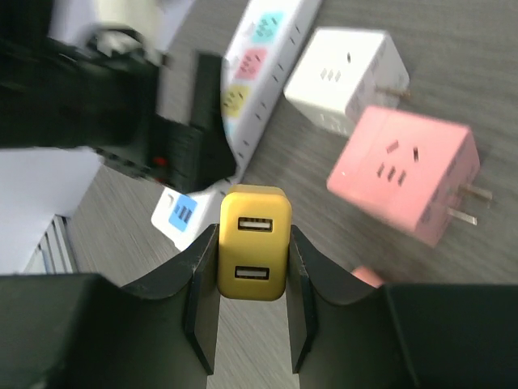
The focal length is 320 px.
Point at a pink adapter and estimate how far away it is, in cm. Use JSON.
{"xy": [407, 166], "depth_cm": 16.6}
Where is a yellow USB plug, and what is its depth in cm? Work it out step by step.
Location: (256, 212)
Edges: (249, 299), (258, 186)
Apparent size = sqrt((258 - 249)**2 + (299 - 186)**2) = 113 px
Real size ~ 4.2 cm
Distance = focal length * real size / apparent size = 320 * 4.2 / 113 = 11.9 cm
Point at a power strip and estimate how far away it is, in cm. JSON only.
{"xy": [263, 52], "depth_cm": 31.9}
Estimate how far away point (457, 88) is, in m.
0.220
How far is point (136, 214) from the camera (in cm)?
43.7
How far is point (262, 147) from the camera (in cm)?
32.3
